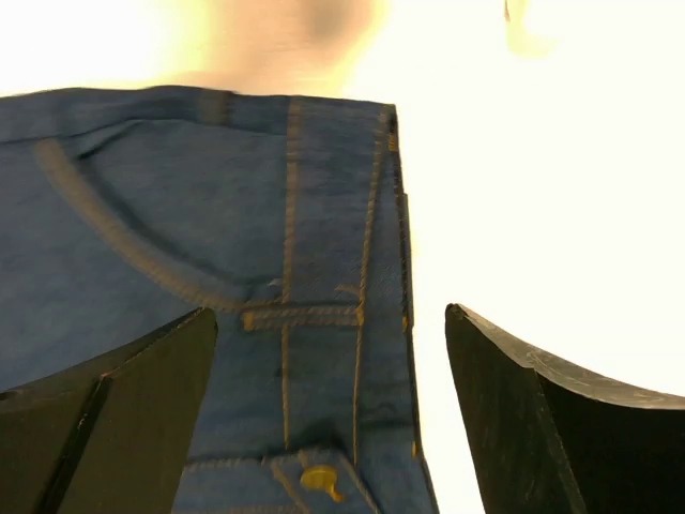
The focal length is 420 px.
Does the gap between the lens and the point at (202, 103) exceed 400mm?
No
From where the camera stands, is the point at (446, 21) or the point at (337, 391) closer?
point at (446, 21)
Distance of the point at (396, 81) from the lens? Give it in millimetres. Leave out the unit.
189
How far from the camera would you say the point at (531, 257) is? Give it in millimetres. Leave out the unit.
202
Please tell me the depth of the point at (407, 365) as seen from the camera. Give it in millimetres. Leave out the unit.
222
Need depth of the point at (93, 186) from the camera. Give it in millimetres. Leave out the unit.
217
